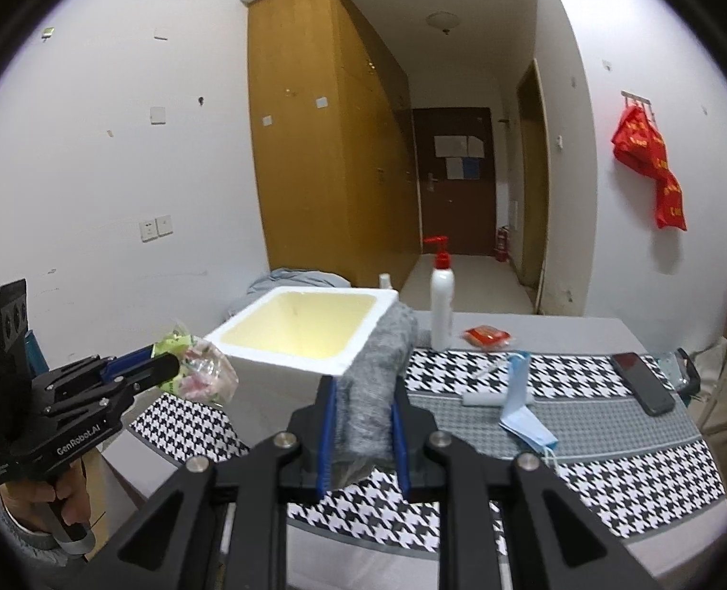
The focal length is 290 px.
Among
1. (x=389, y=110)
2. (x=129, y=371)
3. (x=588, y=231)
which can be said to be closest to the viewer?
(x=129, y=371)

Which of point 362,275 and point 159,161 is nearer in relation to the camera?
point 159,161

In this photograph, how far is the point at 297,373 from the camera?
225 mm

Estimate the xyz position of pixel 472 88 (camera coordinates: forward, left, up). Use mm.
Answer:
(2910, -1421, 2721)

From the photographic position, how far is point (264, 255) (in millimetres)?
1752

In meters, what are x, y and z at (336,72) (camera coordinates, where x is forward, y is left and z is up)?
(1.216, 0.141, 1.188)

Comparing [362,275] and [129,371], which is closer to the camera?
[129,371]

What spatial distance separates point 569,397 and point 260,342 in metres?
0.446

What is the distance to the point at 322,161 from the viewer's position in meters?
1.441

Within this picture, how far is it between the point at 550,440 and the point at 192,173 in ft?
5.120

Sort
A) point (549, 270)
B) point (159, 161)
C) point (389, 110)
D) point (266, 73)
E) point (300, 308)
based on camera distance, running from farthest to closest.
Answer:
point (389, 110) → point (549, 270) → point (266, 73) → point (159, 161) → point (300, 308)

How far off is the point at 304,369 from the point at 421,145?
3923 mm

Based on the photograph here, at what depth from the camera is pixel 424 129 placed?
132.40 inches

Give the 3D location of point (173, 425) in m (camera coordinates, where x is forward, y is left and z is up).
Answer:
(0.357, 0.302, -0.203)

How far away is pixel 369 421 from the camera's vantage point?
0.300 feet

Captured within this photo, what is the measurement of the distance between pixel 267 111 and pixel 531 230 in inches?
96.87

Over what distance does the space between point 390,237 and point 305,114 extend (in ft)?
4.175

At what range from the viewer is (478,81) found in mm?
2839

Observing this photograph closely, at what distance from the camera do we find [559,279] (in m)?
1.574

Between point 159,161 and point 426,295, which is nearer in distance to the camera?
point 159,161

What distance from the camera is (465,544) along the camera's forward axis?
4.0 cm

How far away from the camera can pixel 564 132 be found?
121.5cm

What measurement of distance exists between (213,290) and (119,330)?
56.5cm
